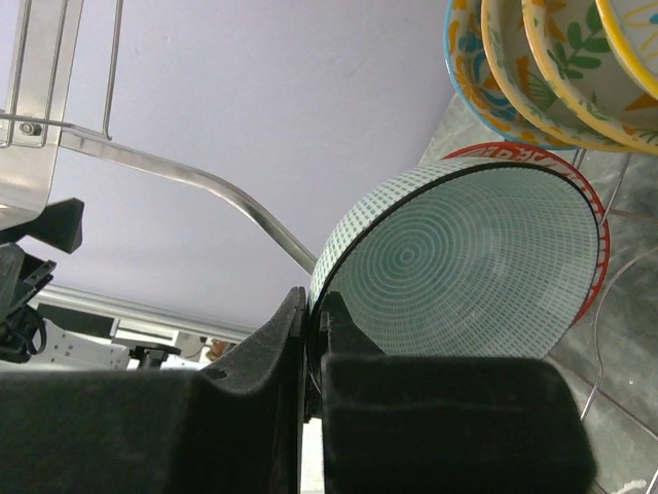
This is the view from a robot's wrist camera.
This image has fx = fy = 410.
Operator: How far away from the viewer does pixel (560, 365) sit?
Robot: 270 millimetres, roughly.
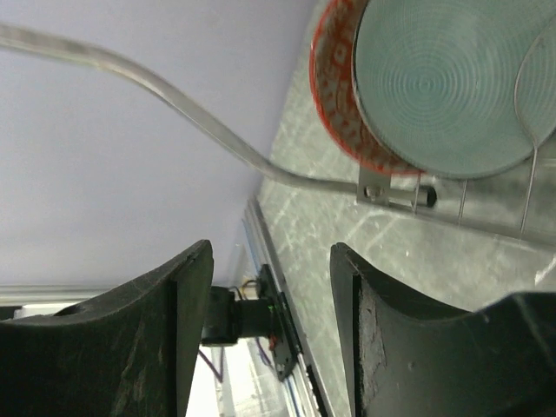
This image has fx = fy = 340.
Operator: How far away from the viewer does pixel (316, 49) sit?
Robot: 186 millimetres, roughly.
